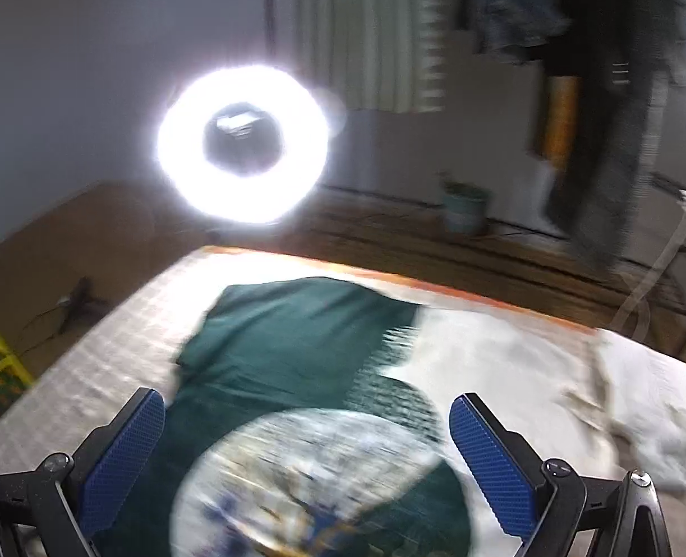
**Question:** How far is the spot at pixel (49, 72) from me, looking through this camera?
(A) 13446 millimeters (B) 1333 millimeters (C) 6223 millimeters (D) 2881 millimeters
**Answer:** B

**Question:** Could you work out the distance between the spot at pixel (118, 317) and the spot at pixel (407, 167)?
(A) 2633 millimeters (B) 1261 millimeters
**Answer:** B

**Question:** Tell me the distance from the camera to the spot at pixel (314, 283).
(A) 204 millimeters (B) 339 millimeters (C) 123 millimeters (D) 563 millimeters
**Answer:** D

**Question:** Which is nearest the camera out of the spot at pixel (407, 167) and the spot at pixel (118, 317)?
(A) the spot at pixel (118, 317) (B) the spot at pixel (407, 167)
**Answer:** A

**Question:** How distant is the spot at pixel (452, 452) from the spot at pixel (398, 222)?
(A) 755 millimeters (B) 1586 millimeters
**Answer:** A

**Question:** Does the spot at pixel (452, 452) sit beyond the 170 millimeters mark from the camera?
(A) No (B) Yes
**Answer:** B

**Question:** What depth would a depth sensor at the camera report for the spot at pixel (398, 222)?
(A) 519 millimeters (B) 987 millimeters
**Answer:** B

